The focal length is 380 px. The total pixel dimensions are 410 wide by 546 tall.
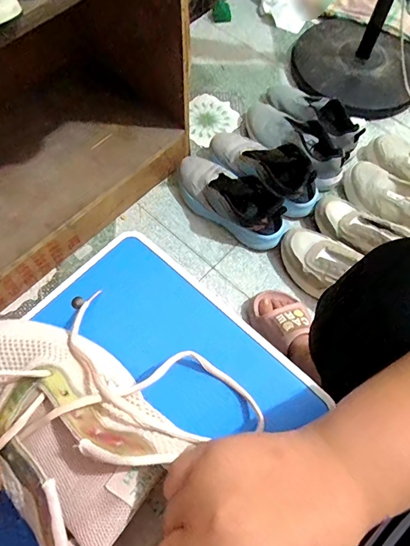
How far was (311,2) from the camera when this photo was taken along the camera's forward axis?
1180 mm

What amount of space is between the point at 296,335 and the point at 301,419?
0.392m

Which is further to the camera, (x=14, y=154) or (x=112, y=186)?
(x=14, y=154)

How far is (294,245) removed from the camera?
769 mm

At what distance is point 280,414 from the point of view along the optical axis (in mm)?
284

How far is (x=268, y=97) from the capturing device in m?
1.003

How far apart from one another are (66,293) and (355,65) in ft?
3.536

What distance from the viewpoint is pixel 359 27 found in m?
1.059

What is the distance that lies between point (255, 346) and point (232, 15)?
121.2 centimetres

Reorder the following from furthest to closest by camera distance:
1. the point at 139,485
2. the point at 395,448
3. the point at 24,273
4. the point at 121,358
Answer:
the point at 24,273, the point at 121,358, the point at 139,485, the point at 395,448

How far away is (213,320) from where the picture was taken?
12.56 inches

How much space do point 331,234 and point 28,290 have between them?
2.113 feet

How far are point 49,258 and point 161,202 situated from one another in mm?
279

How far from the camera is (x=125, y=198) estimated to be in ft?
2.784

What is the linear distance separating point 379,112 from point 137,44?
64.8 centimetres

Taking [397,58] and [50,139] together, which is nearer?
[50,139]

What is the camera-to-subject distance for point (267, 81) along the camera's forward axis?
1050 mm

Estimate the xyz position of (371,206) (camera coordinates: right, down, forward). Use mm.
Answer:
(365, -147, 832)

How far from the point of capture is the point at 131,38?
72.2cm

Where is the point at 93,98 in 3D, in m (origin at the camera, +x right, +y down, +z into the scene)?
(-0.247, -0.386, 0.837)

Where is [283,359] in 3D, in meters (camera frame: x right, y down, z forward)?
(0.063, 0.070, 0.303)

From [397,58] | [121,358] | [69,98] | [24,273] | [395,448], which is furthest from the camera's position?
[397,58]

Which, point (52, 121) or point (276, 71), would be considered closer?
point (52, 121)
